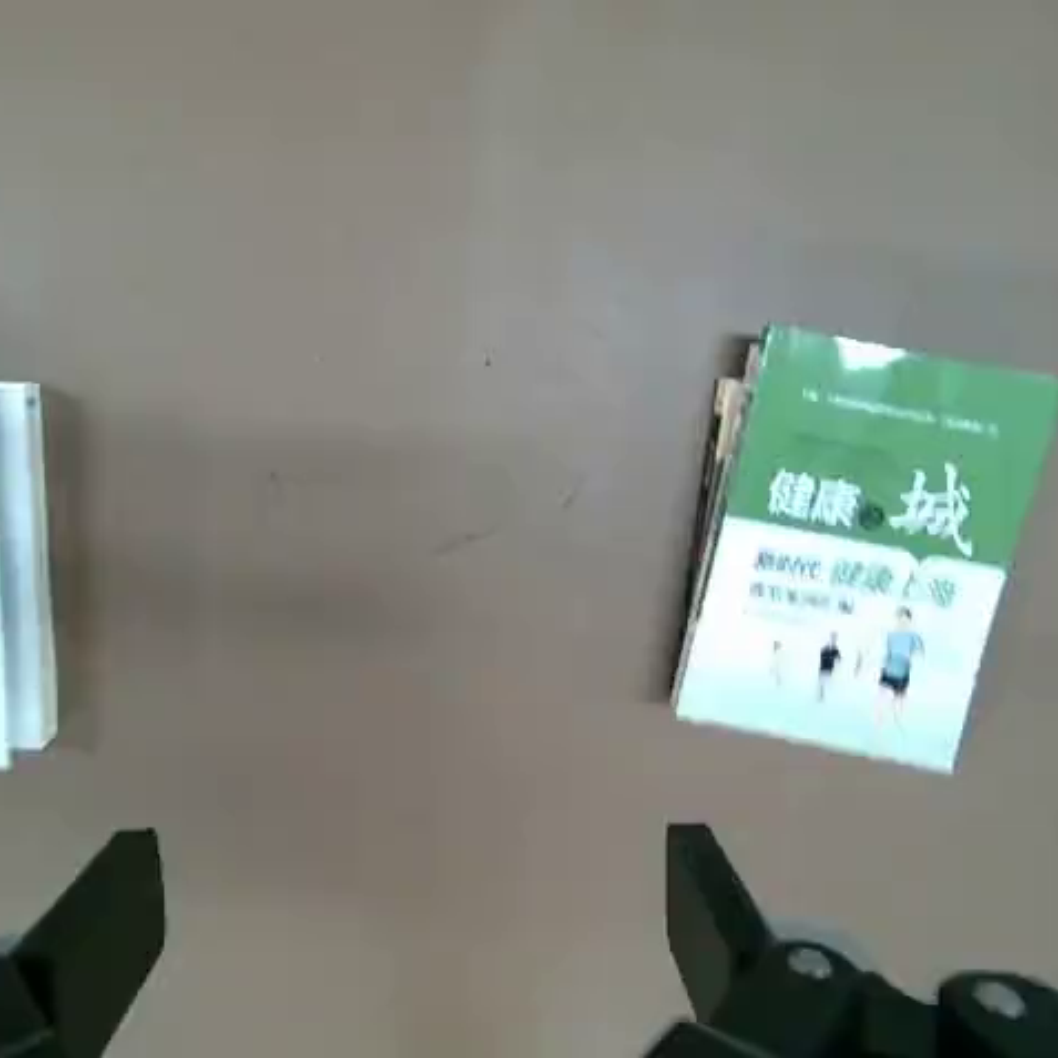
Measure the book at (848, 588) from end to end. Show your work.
True span ~ 24.2 cm
Endpoints: (803, 742), (919, 353)
Span in the image = sqrt((919 - 803)**2 + (742 - 353)**2) = 406 px
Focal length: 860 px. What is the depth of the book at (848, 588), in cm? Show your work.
Depth = focal length * true span / span in the image = 860 * 24.2 / 406 = 51.3 cm
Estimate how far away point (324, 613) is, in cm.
56.5
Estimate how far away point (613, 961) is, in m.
0.600
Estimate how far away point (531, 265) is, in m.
0.523
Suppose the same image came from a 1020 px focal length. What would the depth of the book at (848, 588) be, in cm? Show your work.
Depth = focal length * true span / span in the image = 1020 * 24.2 / 406 = 60.8 cm
